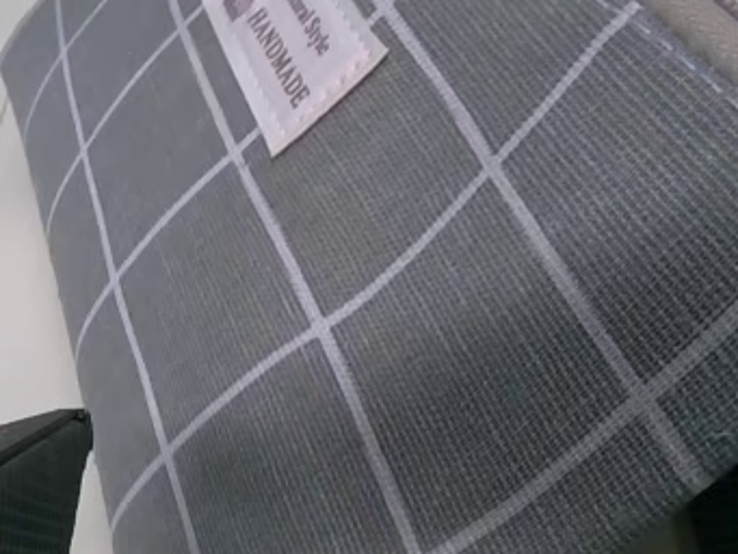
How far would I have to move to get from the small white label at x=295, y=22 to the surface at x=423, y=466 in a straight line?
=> It's about 77 mm.
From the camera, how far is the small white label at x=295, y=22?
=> Roughly 138 mm from the viewpoint.
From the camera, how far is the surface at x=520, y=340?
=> The depth is 89 mm.
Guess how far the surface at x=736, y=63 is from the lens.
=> About 86 mm from the camera.
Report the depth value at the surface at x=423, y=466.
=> 93 mm or so.
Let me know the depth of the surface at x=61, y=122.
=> The camera is 185 mm from the surface at x=61, y=122.
